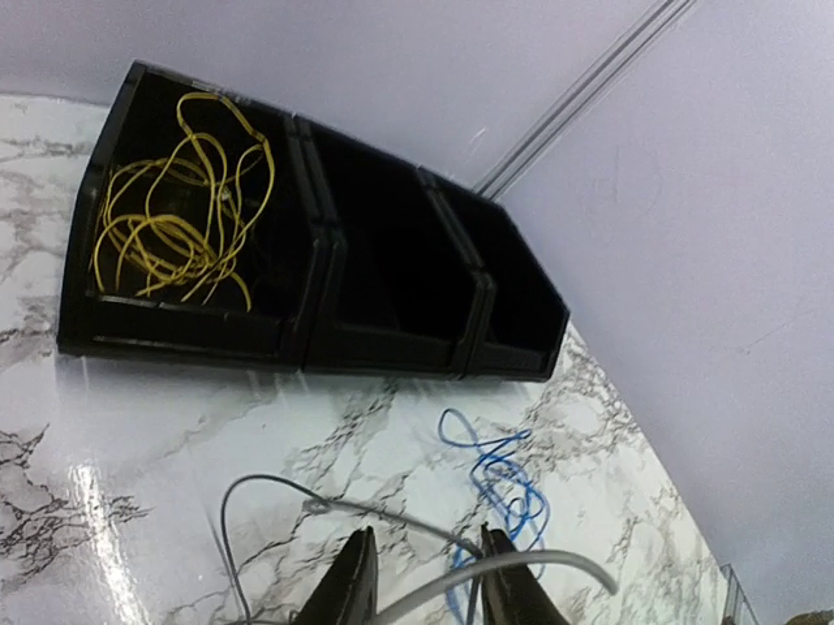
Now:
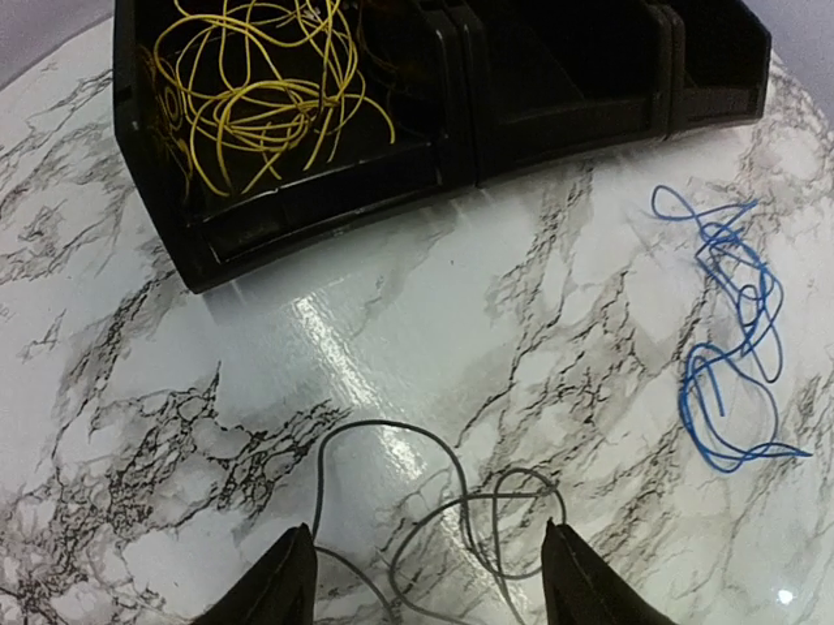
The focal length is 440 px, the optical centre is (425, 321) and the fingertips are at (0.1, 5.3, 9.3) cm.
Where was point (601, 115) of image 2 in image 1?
[411, 345]
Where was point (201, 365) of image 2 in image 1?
[30, 419]
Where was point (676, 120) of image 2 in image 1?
[473, 365]
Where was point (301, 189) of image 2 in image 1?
[175, 314]
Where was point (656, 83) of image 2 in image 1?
[462, 332]
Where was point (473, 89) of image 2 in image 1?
[324, 291]
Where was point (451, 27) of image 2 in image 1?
[325, 242]
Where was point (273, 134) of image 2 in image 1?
[161, 270]
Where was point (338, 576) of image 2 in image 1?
out of view
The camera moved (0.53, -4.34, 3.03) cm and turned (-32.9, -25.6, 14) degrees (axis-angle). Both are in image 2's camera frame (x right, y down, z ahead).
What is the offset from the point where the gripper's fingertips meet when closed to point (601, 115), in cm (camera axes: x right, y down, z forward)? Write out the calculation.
Same point in image 1: (411, 345)
Lens distortion: too large to triangulate
Depth by eye: about 17.8 cm
Right of the camera: about 8.2 cm
Down from the camera: about -9.6 cm
From the fingertips = (right, down, depth) - fingertips = (8.2, -9.6, 17.8) - (0.1, 5.3, 9.3) = (8.1, -14.9, 8.5) cm
Between the fingers? no
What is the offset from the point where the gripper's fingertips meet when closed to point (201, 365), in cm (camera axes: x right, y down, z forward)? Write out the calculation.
Same point in image 1: (30, 419)
Lens distortion: too large to triangulate
Depth by eye: about 16.8 cm
Right of the camera: about -9.4 cm
Down from the camera: about 1.8 cm
From the fingertips = (right, down, depth) - fingertips = (-9.4, 1.8, 16.8) - (0.1, 5.3, 9.3) = (-9.5, -3.5, 7.5) cm
Between the fingers? no
